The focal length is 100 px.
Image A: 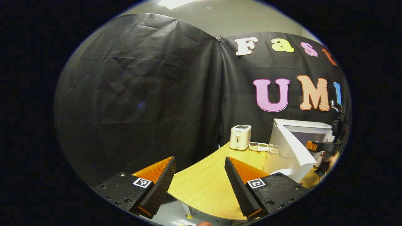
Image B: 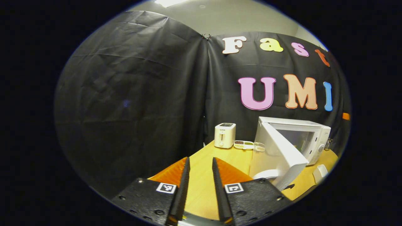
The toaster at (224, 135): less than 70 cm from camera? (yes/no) Yes
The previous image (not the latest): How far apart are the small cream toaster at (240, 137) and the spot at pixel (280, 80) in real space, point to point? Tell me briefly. Just about 57 cm.
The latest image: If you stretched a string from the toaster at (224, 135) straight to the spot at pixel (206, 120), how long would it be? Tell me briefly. Around 34 cm.
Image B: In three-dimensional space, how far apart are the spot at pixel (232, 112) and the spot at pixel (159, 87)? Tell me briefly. Looks like 58 cm.
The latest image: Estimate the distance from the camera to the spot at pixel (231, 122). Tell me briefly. Estimated at 79 cm.
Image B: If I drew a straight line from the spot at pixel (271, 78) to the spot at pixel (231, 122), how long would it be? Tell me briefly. 52 cm
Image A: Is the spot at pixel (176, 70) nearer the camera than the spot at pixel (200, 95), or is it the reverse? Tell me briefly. Pretty sure it's the spot at pixel (176, 70).
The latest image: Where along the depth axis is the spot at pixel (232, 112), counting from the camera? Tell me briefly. Maybe 78 cm.
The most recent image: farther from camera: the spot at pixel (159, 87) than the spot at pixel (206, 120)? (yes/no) No
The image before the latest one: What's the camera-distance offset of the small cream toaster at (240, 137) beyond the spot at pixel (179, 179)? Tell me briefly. 25 cm farther.
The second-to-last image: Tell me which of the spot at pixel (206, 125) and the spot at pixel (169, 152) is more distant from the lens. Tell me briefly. The spot at pixel (206, 125) is the farther one.
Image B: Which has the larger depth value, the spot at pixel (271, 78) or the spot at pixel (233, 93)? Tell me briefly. I think the spot at pixel (233, 93).
